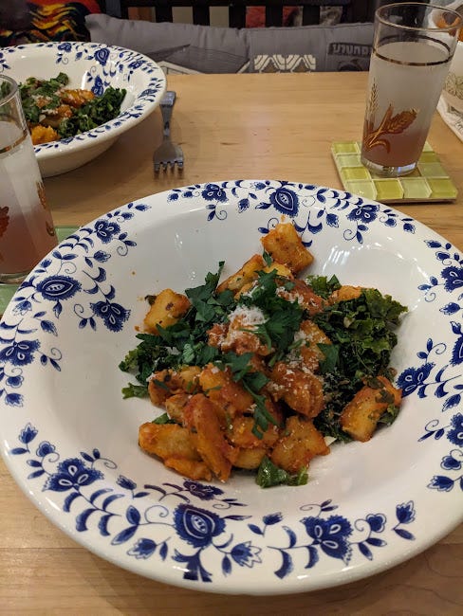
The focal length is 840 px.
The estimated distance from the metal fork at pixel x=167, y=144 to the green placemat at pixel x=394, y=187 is 21.3 cm.
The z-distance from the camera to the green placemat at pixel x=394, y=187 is 72.5 cm.
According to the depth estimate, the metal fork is 78.1 cm from the camera.
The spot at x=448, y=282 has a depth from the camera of 56.6 cm.
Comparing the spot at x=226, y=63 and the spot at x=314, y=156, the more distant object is the spot at x=226, y=63.
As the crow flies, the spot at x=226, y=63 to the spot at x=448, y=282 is 61.7 cm.
